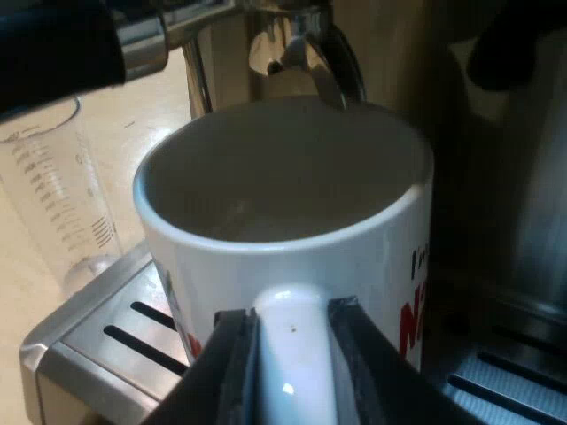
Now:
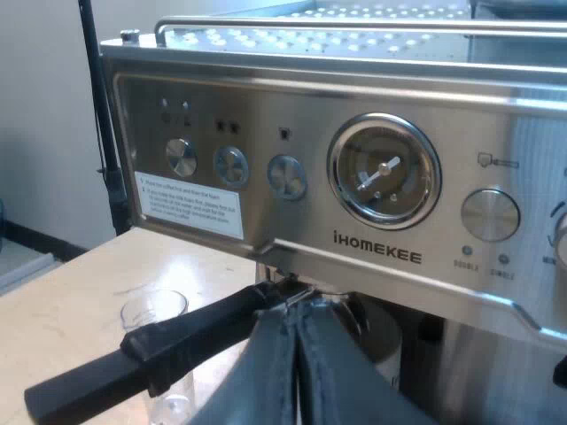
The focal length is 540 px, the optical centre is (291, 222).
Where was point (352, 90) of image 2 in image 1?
out of view
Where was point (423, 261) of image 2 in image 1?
out of view
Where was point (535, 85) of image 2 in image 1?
out of view
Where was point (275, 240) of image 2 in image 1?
out of view
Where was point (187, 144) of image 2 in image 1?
out of view
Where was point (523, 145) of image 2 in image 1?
out of view
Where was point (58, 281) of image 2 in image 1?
out of view
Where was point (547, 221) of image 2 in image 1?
out of view
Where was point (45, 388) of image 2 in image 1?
out of view
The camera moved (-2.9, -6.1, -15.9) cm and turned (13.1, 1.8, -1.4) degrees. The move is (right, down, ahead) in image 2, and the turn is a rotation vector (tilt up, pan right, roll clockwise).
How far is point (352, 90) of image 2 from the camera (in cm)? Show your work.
Match in image 1: out of view, so can't triangulate
Estimated depth ≈ 20.5 cm
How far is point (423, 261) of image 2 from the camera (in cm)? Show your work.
Match in image 1: out of view, so can't triangulate
Estimated depth ≈ 21.6 cm
